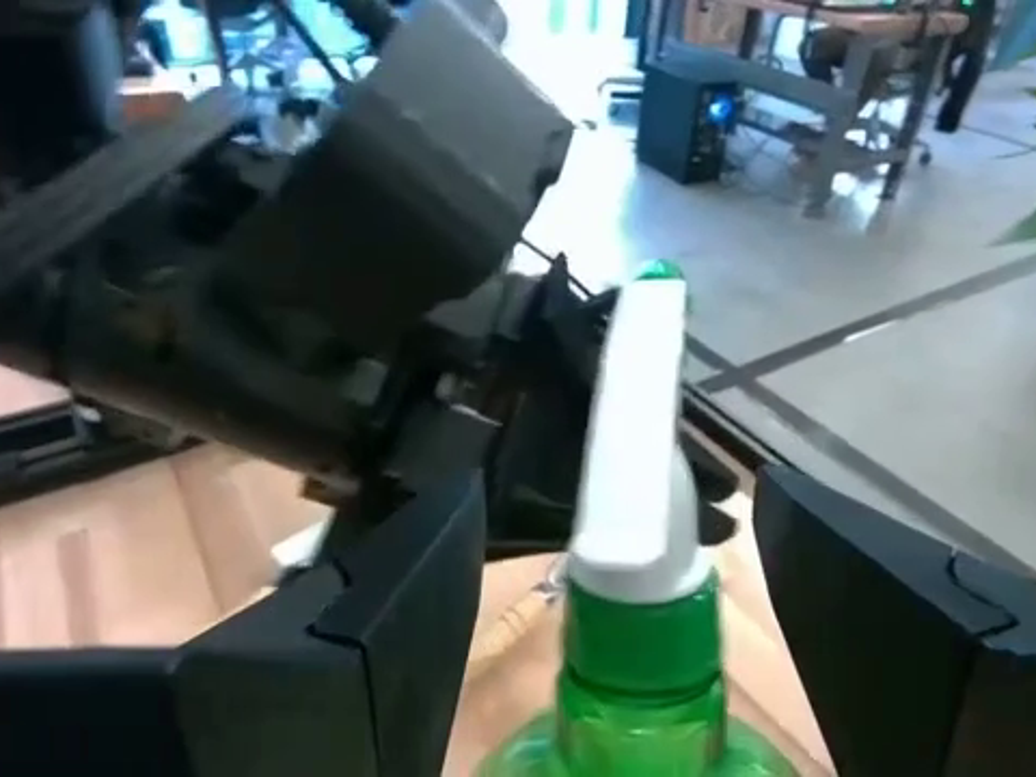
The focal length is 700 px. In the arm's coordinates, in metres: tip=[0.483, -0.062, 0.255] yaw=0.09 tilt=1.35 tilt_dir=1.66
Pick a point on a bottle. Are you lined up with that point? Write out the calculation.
Bottle: at (637, 721)
Spot straight below the gripper: (636, 501)
Error right in the image ≈ 0.002 m
Error up in the image ≈ -0.013 m
Image right, in the arm's axes = (cos(yaw), sin(yaw)) = (cos(0.09), sin(0.09)) = (0.996, 0.090)
Image up, in the arm's axes = (-sin(yaw), cos(yaw)) = (-0.090, 0.996)
Move = error right · image right + error up · image up = 0.002 · (0.996, 0.090) + (-0.013) · (-0.090, 0.996) = (0.003, -0.013) m
Goal = tip + move = (0.483, -0.062) + (0.003, -0.013) = (0.486, -0.075) m
Length of the move = √(0.003² + (-0.013)²) = 0.013 m
Lined up (within 0.02 m)? 0.013 < 0.02, so yes
